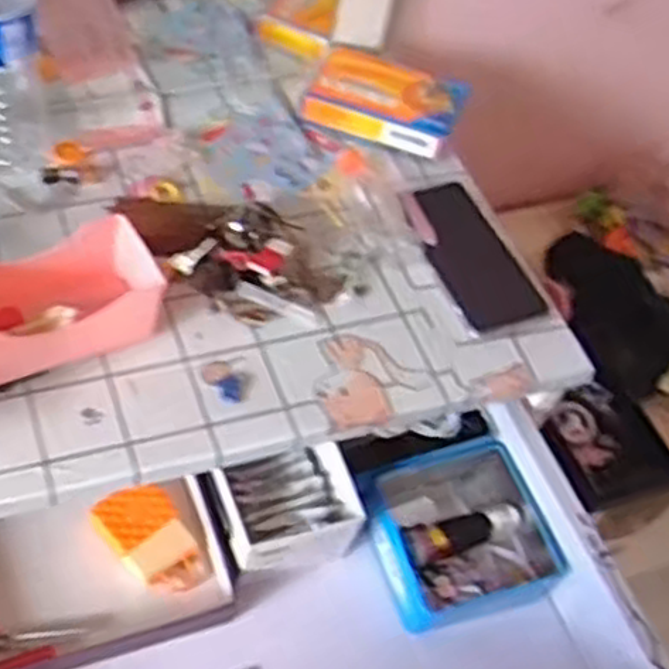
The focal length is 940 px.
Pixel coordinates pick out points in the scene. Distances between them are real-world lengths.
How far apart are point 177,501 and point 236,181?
0.290 metres

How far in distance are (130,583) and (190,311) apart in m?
0.220

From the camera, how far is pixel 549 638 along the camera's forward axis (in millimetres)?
786

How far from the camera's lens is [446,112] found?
0.912 metres

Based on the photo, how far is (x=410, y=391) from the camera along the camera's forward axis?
73.9cm

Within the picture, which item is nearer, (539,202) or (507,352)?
(507,352)

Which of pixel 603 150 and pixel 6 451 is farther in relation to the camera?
pixel 603 150

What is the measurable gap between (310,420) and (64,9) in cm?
50.7

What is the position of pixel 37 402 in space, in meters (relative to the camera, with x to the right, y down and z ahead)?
(-0.218, 0.050, 0.666)

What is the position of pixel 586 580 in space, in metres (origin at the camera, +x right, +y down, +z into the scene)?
(0.184, 0.184, 0.736)

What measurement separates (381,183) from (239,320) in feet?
0.648

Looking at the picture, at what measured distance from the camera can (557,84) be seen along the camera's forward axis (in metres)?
1.301

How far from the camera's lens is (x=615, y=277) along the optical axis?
1229 millimetres

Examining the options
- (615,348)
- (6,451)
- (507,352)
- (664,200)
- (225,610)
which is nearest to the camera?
(6,451)

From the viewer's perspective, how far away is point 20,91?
773 mm

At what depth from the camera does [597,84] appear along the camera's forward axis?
127.2 centimetres

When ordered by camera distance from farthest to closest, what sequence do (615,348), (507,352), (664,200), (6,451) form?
1. (664,200)
2. (615,348)
3. (507,352)
4. (6,451)

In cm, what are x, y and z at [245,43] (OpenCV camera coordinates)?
(-9.4, -30.3, 98.0)

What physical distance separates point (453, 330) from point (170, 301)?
0.746ft

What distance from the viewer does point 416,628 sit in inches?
29.54

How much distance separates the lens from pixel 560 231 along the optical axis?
1.361 meters

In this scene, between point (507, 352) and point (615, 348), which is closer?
point (507, 352)

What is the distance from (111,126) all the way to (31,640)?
453 mm
